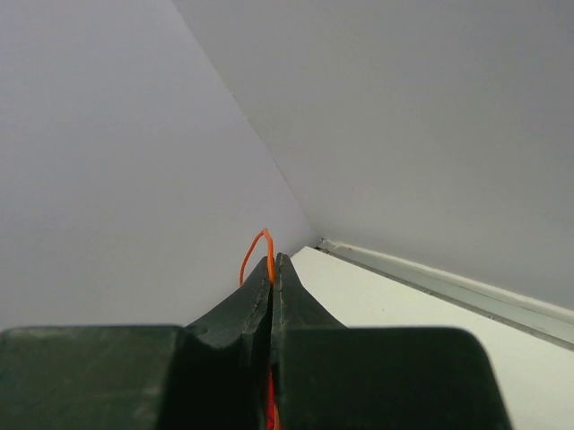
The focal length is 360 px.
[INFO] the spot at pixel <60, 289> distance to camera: 59 centimetres
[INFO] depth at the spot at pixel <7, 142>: 53 centimetres
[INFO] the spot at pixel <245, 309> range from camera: 9 centimetres
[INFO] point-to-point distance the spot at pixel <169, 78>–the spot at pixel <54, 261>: 37 centimetres
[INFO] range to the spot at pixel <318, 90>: 45 centimetres
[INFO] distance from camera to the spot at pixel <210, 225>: 69 centimetres
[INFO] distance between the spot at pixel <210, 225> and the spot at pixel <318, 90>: 35 centimetres
